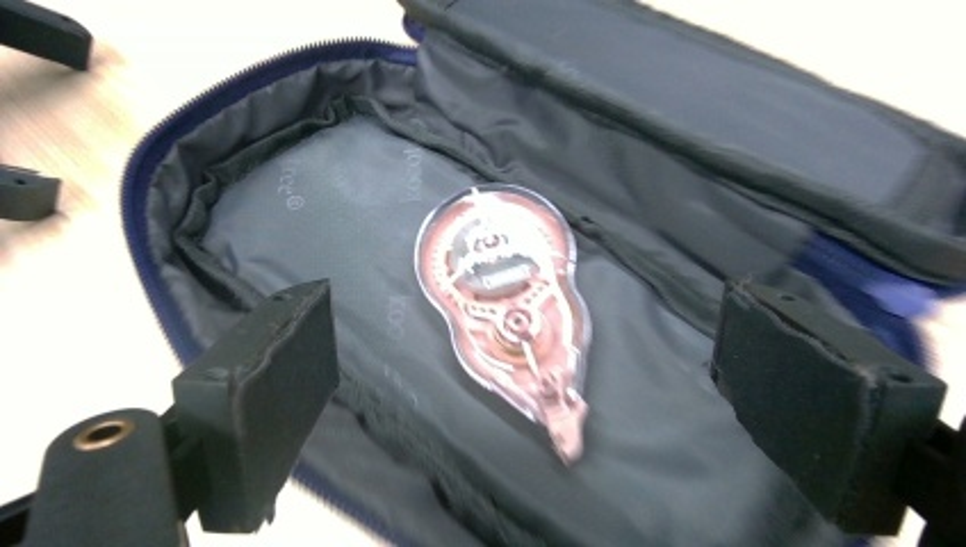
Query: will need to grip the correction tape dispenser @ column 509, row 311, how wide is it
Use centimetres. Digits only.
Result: 4.5
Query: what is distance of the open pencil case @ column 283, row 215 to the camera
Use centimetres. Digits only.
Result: 18.3
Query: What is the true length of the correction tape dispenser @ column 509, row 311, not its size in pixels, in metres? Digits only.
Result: 0.093
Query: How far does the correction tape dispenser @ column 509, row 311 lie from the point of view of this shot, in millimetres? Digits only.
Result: 166
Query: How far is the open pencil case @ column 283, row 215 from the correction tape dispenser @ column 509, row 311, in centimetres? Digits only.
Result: 9.1
